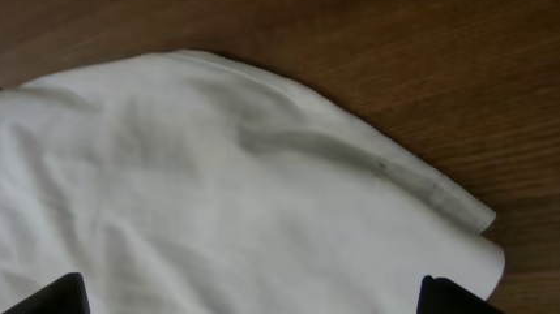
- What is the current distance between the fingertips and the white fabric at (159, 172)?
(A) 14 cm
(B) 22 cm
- (A) 14 cm
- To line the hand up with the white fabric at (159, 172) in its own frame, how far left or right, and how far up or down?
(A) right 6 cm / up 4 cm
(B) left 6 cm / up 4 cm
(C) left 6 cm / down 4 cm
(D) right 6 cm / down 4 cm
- (C) left 6 cm / down 4 cm
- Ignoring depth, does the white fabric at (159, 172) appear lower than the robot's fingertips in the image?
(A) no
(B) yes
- (A) no
